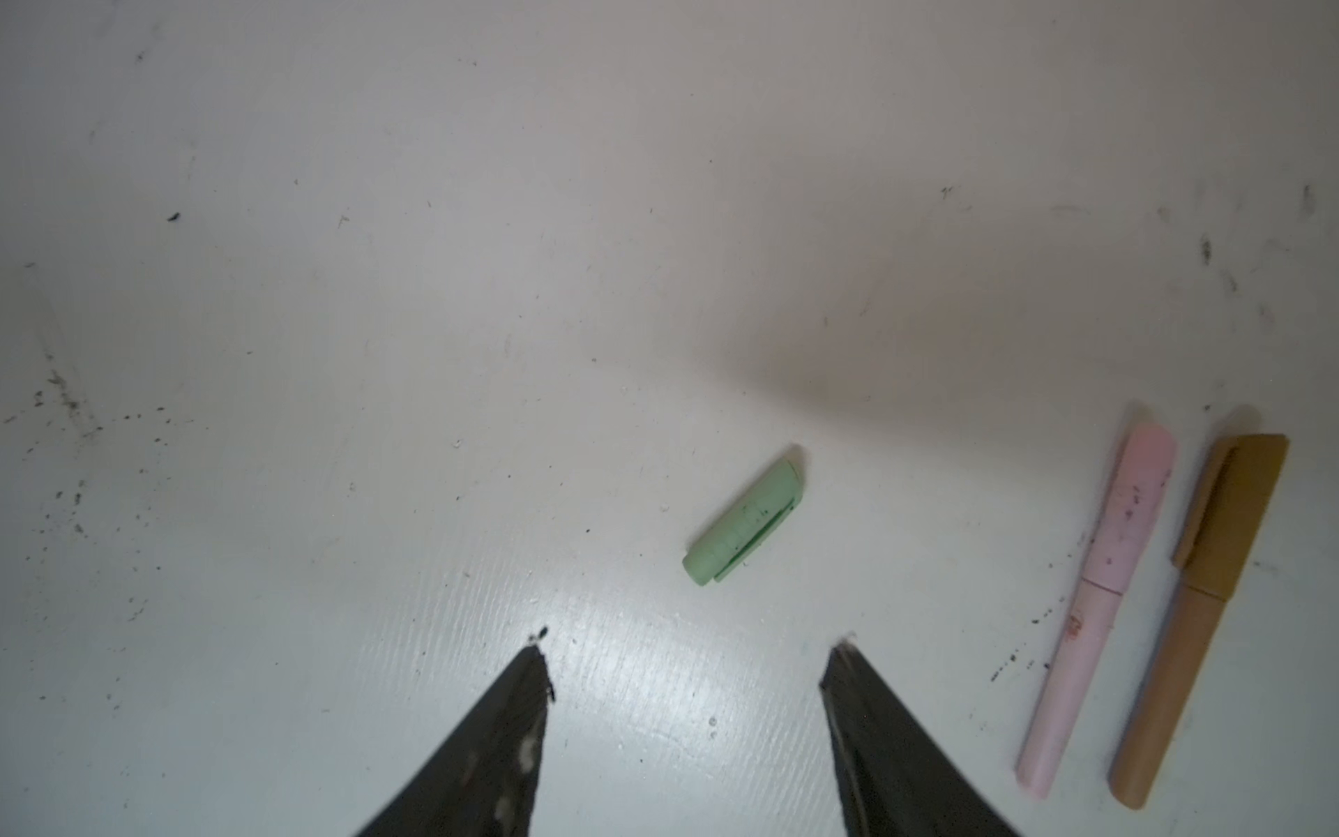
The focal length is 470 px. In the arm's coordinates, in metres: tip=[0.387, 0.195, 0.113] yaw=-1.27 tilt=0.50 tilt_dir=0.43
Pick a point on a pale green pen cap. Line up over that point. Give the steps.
Pale green pen cap: at (746, 524)
Spot straight below the gripper: (698, 545)
Error right in the image ≈ 0.019 m
Error up in the image ≈ 0.009 m
Image right, in the arm's axes = (cos(yaw), sin(yaw)) = (cos(-1.27), sin(-1.27)) = (0.296, -0.955)
Image up, in the arm's axes = (-sin(yaw), cos(yaw)) = (0.955, 0.296)
Move = error right × image right + error up × image up = 0.019 × (0.296, -0.955) + 0.009 × (0.955, 0.296) = (0.014, -0.015) m
New position = tip + move = (0.387, 0.195) + (0.014, -0.015) = (0.401, 0.180) m
Length of the move = √(0.014² + (-0.015)²) = 0.021 m
Lined up to begin with (within 0.02 m)? 0.021 ≥ 0.02, so no
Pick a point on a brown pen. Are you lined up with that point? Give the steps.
Brown pen: at (1243, 466)
Spot straight below the gripper: (698, 545)
Error right in the image ≈ 0.196 m
Error up in the image ≈ 0.031 m
Image right, in the arm's axes = (cos(yaw), sin(yaw)) = (cos(-1.27), sin(-1.27)) = (0.296, -0.955)
Image up, in the arm's axes = (-sin(yaw), cos(yaw)) = (0.955, 0.296)
Move = error right × image right + error up × image up = 0.196 × (0.296, -0.955) + 0.031 × (0.955, 0.296) = (0.088, -0.178) m
New position = tip + move = (0.387, 0.195) + (0.088, -0.178) = (0.475, 0.017) m
Length of the move = √(0.088² + (-0.178)²) = 0.199 m
Lined up (within 0.02 m)? 0.199 ≥ 0.02, so no
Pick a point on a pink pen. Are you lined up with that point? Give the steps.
Pink pen: at (1151, 448)
Spot straight below the gripper: (698, 545)
Error right in the image ≈ 0.164 m
Error up in the image ≈ 0.037 m
Image right, in the arm's axes = (cos(yaw), sin(yaw)) = (cos(-1.27), sin(-1.27)) = (0.296, -0.955)
Image up, in the arm's axes = (-sin(yaw), cos(yaw)) = (0.955, 0.296)
Move = error right × image right + error up × image up = 0.164 × (0.296, -0.955) + 0.037 × (0.955, 0.296) = (0.084, -0.146) m
New position = tip + move = (0.387, 0.195) + (0.084, -0.146) = (0.471, 0.049) m
Length of the move = √(0.084² + (-0.146)²) = 0.168 m
Lined up (within 0.02 m)? 0.168 ≥ 0.02, so no
